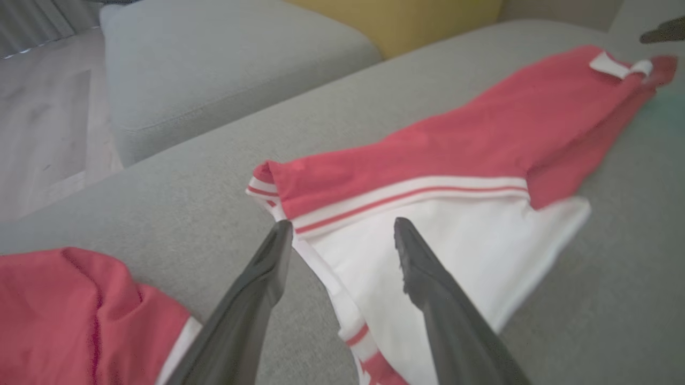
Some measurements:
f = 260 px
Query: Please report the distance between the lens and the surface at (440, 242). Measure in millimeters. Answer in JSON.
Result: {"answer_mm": 158}
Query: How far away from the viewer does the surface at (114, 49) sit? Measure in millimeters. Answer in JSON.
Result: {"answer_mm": 642}
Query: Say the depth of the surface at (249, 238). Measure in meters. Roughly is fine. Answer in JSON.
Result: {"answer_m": 0.19}
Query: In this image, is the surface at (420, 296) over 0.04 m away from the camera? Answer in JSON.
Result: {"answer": true}
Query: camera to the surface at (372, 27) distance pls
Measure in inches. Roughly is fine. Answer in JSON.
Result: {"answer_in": 24}
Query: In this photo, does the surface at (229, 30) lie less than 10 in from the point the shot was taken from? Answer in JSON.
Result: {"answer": false}
